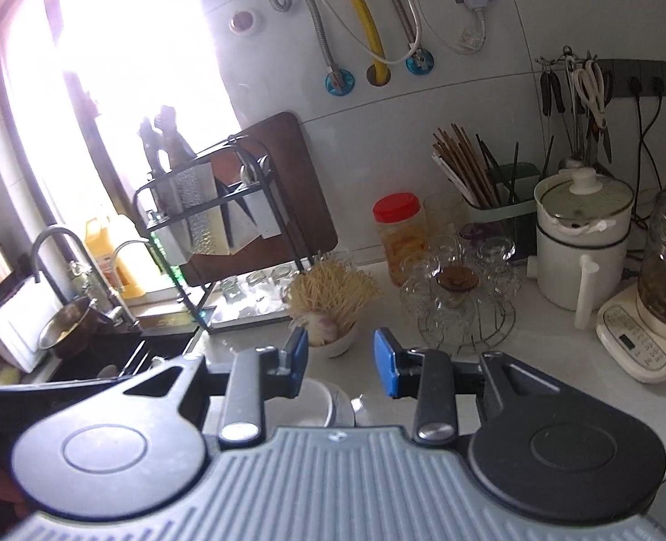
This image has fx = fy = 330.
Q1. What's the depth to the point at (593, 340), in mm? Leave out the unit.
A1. 386

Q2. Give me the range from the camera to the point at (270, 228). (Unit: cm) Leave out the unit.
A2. 58.9

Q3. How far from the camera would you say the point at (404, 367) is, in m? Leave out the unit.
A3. 0.098

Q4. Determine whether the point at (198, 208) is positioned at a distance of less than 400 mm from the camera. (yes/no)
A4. no

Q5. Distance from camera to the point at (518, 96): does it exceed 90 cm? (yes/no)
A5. no

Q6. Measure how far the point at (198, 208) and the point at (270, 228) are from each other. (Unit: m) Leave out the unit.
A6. 0.142

